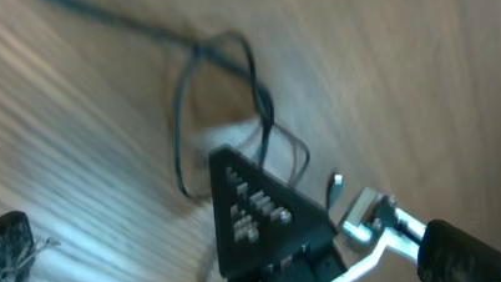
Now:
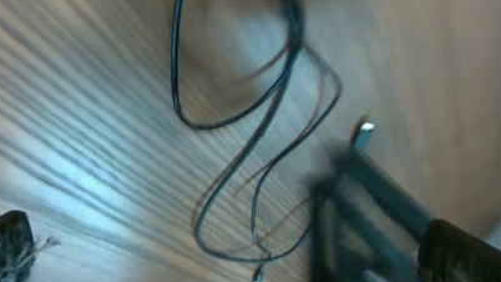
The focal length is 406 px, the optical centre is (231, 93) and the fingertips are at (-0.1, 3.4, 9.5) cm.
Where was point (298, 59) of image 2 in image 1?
[272, 133]
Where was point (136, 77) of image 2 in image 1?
[146, 165]
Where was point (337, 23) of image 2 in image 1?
[299, 102]
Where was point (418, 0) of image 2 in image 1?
[361, 75]
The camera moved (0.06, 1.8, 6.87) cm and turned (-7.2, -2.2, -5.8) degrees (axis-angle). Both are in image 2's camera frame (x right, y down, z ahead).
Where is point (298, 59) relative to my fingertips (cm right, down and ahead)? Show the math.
Match in image 1: (272, 133)
Lens distortion: small
With the camera's turn undone = (272, 133) rotated by (7.2, 2.2, 5.8) degrees = (286, 87)
Parallax in y = 87 − 59 = 28 px
Pixels from centre = 87 − 93 = -6 px
Depth = (focal length × move down − pixels from centre × move ahead) ÷ parallax = (406 × 1.8 − (-6) × 6.87) ÷ 28 = (730.8 − (-41.22)) ÷ 28 = 772.02 ÷ 28 = 27.6 cm
Right of the camera = (x − centre x) × depth ÷ focal length = (298 − 231) × 27.6 ÷ 406 = 4.6 cm
Down from the camera = (y − centre y) × depth ÷ focal length = (59 − 93) × 27.6 ÷ 406 = -2.3 cm
Offset = (right, down, depth) − fingertips = (4.6, -2.3, 27.6) − (-0.1, 3.4, 9.5) = (4.7, -5.7, 18.1) cm
Between the fingers? no
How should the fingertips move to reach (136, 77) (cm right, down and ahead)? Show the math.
Match in image 1: (146, 165)
Lens distortion: small
With the camera's turn undone = (146, 165) rotated by (7.2, 2.2, 5.8) degrees = (159, 105)
Parallax in y = 105 − 77 = 28 px
Pixels from centre = 105 − 93 = 12 px
Depth = (focal length × move down − pixels from centre × move ahead) ÷ parallax = (406 × 1.8 − 12 × 6.87) ÷ 28 = (730.8 − 82.44) ÷ 28 = 648.36 ÷ 28 = 23.2 cm
Right of the camera = (x − centre x) × depth ÷ focal length = (136 − 231) × 23.2 ÷ 406 = -5.4 cm
Down from the camera = (y − centre y) × depth ÷ focal length = (77 − 93) × 23.2 ÷ 406 = -0.9 cm
Offset = (right, down, depth) − fingertips = (-5.4, -0.9, 23.2) − (-0.1, 3.4, 9.5) = (-5.3, -4.3, 13.7) cm
Between the fingers? no
